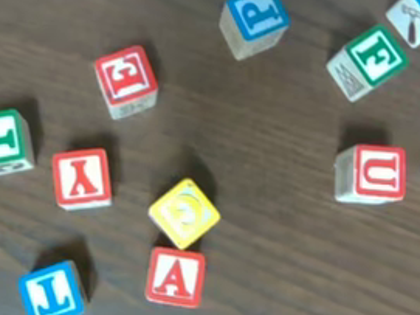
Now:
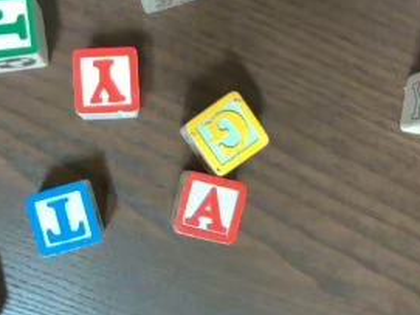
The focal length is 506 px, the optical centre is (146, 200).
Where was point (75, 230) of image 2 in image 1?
[61, 304]
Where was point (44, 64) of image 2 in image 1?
[30, 166]
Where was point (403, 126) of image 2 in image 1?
[337, 196]
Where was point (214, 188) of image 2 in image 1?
[177, 260]
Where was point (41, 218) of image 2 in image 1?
[31, 295]
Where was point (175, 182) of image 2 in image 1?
[146, 257]
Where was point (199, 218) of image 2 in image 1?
[166, 286]
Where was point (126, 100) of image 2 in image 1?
[99, 191]
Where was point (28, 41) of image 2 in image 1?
[17, 149]
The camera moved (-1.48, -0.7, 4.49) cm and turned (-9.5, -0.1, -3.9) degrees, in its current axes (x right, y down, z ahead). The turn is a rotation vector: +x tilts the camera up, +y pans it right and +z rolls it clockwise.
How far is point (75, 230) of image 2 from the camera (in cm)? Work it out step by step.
Match in image 1: (61, 304)
Lens distortion: small
With the camera's turn undone = (61, 304) rotated by (9.5, 0.1, 3.9) degrees = (60, 213)
Shift in y = 213 − 230 = -17 px
Pixels from centre = 213 − 200 = 13 px
Depth = (focal length × move down − pixels from centre × move ahead) / shift = (506 × (-0.7) − 13 × 4.49) / (-17) = (-354.2 − 58.37) / (-17) = -412.57 / (-17) = 24.3 cm
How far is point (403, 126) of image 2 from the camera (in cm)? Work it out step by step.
Match in image 1: (337, 196)
Lens distortion: small
With the camera's turn undone = (337, 196) rotated by (9.5, 0.1, 3.9) degrees = (343, 125)
Shift in x = 343 − 403 = -60 px
Pixels from centre = 343 − 146 = 197 px
Depth = (focal length × move right − pixels from centre × move ahead) / shift = (506 × (-1.48) − 197 × 4.49) / (-60) = (-748.88 − 884.53) / (-60) = -1633.41 / (-60) = 27.2 cm
